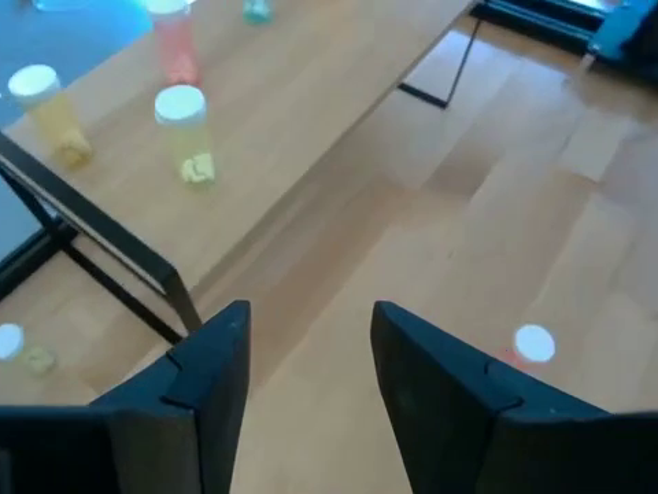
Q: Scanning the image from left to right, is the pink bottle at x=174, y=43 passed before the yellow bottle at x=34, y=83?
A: No
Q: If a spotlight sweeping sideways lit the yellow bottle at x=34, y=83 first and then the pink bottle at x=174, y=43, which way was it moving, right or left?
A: Right
